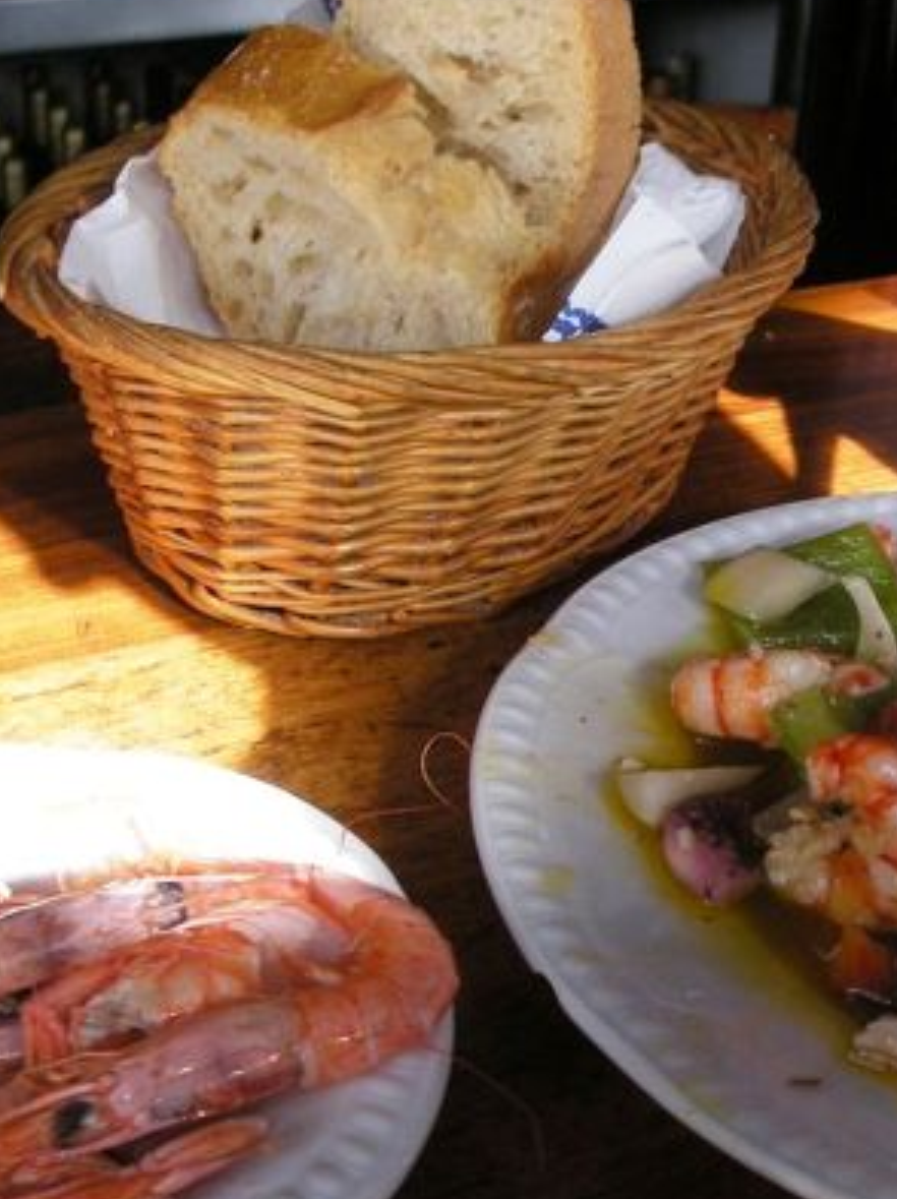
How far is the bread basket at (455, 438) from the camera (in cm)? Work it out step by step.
Edge pixels: (0, 300), (810, 254)
True span ~ 21.3 cm
Span in pixels = sqrt((810 - 0)**2 + (300 - 254)**2) = 811 px
Focal length ~ 2010 px
Distance from the camera = focal length * true span / span in pixels = 2010 * 21.3 / 811 = 52.8 cm
